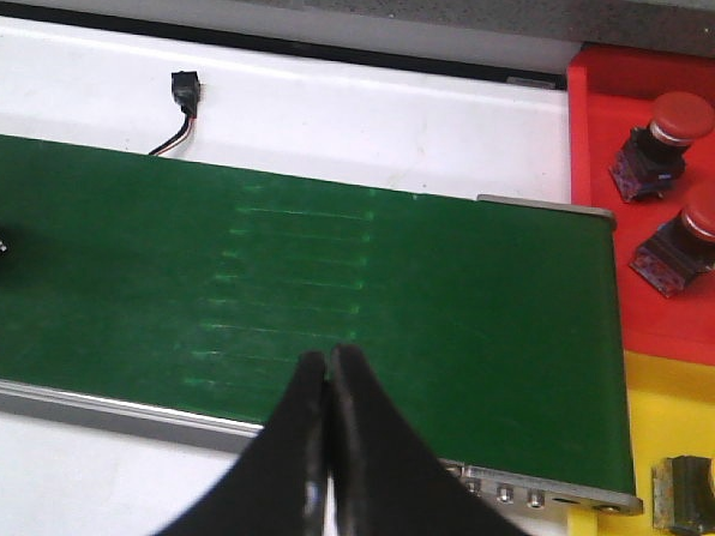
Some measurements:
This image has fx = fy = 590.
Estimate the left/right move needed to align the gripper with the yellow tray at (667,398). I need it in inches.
7.6 inches right
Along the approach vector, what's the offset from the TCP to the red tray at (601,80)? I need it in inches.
14.9 inches
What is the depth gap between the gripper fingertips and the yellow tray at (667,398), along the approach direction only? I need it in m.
0.193 meters
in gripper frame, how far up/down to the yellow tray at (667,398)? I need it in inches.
5.5 inches down
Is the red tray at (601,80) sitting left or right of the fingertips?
right
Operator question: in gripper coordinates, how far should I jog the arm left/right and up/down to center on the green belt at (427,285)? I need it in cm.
4.9 centimeters right; 6.5 centimeters down
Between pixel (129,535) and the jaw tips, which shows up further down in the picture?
pixel (129,535)
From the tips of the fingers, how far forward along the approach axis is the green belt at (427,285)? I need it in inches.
7.4 inches
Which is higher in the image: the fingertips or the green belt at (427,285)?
the green belt at (427,285)
